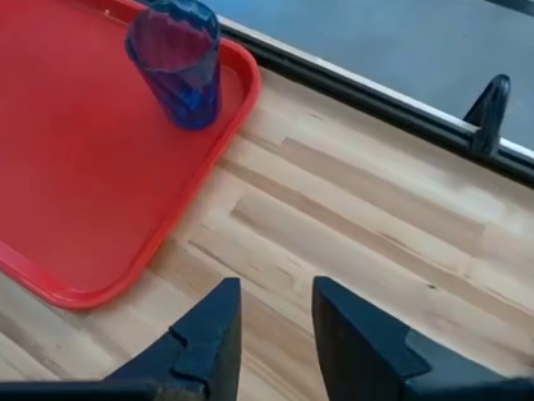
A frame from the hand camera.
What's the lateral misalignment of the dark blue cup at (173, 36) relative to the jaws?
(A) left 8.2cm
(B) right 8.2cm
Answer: A
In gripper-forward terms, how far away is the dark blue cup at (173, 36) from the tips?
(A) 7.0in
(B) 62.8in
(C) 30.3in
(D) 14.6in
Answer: D
